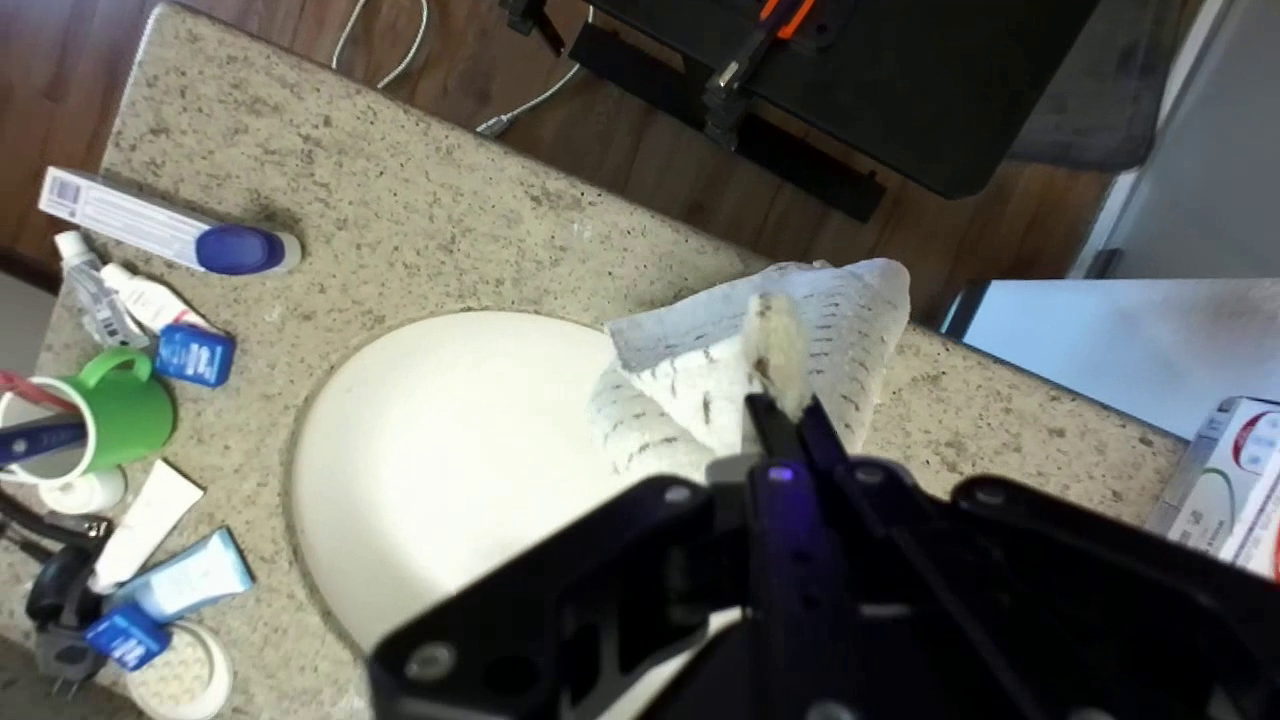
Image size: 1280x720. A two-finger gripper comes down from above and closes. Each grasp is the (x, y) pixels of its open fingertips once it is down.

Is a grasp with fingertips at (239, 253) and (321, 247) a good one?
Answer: No

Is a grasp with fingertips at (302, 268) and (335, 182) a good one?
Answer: No

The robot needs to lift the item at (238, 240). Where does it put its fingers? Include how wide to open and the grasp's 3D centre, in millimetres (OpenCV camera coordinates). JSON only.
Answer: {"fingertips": [[252, 213], [256, 287]], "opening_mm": 55, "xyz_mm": [-292, -83, 548]}

